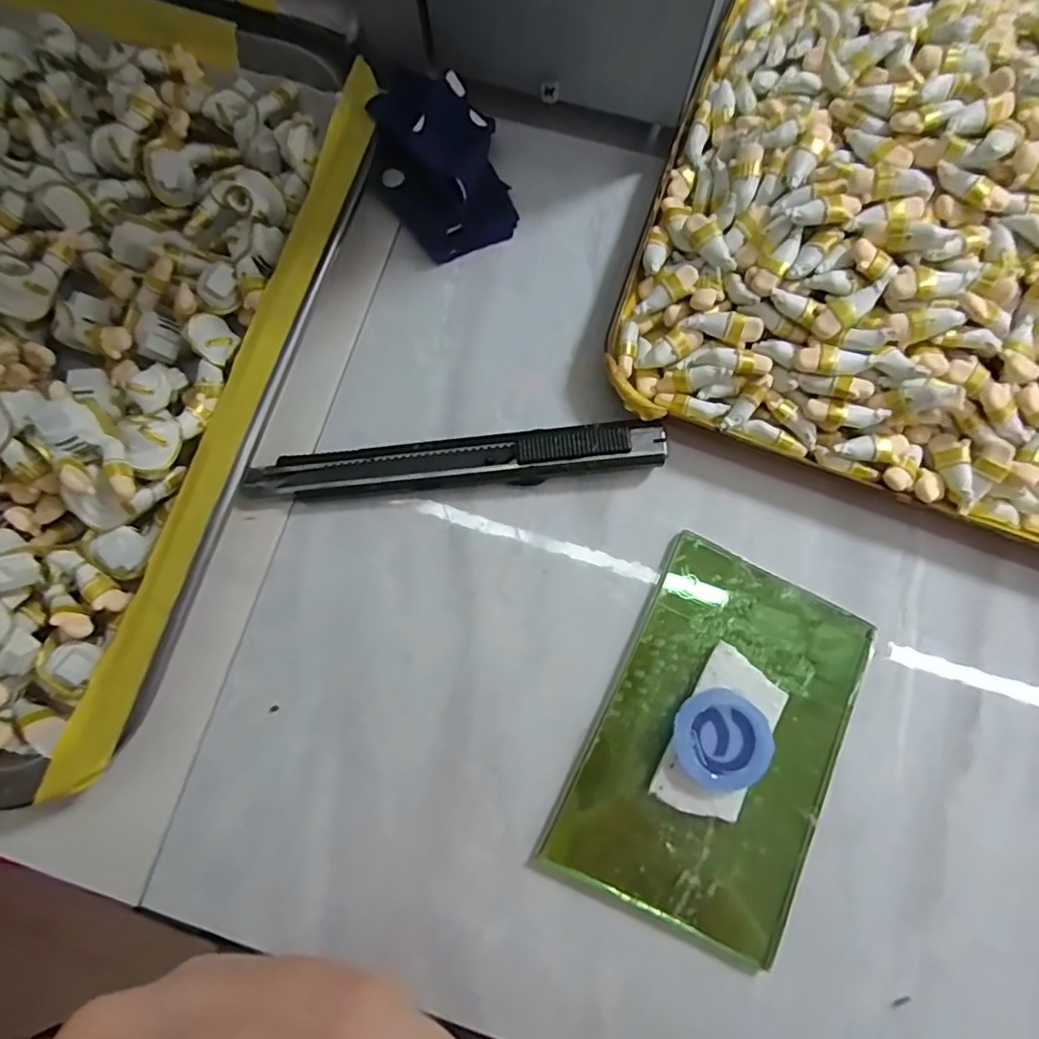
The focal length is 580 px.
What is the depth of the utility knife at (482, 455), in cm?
18.7
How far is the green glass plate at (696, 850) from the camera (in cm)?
16.9
